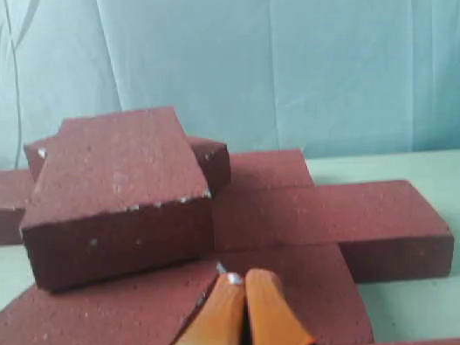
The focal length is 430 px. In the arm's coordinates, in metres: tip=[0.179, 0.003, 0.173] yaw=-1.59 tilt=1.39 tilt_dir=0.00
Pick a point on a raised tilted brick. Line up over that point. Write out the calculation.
Raised tilted brick: at (120, 194)
Spot straight below the gripper: below the picture
Error right in the picture ≈ -0.092 m
Error up in the picture ≈ 0.167 m
Picture right, in the arm's axes = (cos(yaw), sin(yaw)) = (cos(-1.59), sin(-1.59)) = (-0.019, -1.000)
Picture up, in the arm's axes = (-sin(yaw), cos(yaw)) = (1.000, -0.019)
Move = error right · picture right + error up · picture up = -0.092 · (-0.019, -1.000) + 0.167 · (1.000, -0.019) = (0.169, 0.089) m
New position = tip + move = (0.179, 0.003) + (0.169, 0.089) = (0.348, 0.092) m
Length of the move = √(0.169² + 0.089²) = 0.191 m
Lined up already (within 0.02 m)? 0.191 ≥ 0.02, so no
